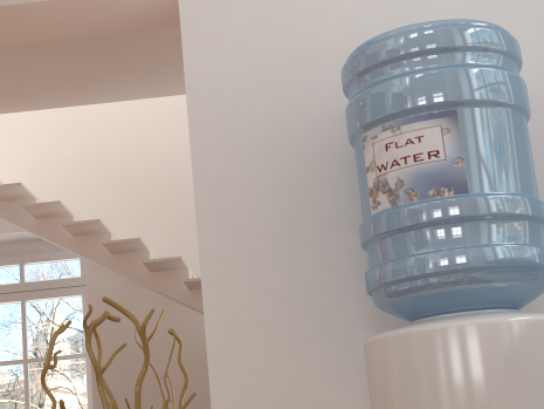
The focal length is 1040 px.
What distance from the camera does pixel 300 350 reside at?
2.34m

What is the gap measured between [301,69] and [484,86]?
59 centimetres

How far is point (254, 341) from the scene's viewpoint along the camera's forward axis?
234cm

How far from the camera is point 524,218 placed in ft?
6.53

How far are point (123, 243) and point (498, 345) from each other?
6.18 m

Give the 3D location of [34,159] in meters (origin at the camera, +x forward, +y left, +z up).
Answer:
(9.15, 2.11, 0.39)

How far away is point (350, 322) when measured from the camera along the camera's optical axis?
2.35m

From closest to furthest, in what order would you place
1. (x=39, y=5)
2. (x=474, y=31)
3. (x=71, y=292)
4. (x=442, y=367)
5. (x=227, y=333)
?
1. (x=442, y=367)
2. (x=474, y=31)
3. (x=227, y=333)
4. (x=39, y=5)
5. (x=71, y=292)

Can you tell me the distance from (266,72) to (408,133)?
0.58 meters

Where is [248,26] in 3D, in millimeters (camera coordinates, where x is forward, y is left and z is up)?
(2518, 57, 432)

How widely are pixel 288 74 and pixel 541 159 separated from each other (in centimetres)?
62

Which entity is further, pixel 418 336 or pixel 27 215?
pixel 27 215

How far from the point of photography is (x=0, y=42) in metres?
5.66

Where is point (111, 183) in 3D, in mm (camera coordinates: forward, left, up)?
(9077, 1409, 185)

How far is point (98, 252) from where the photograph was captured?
826cm

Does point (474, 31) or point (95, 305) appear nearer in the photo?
point (474, 31)

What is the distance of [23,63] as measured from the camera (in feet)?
23.1

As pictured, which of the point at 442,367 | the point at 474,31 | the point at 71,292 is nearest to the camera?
the point at 442,367

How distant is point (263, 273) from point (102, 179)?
6877mm

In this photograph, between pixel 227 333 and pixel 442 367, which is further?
pixel 227 333

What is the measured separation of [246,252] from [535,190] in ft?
2.23

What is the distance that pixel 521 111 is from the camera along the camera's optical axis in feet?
6.82

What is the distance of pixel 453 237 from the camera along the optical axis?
76.7 inches
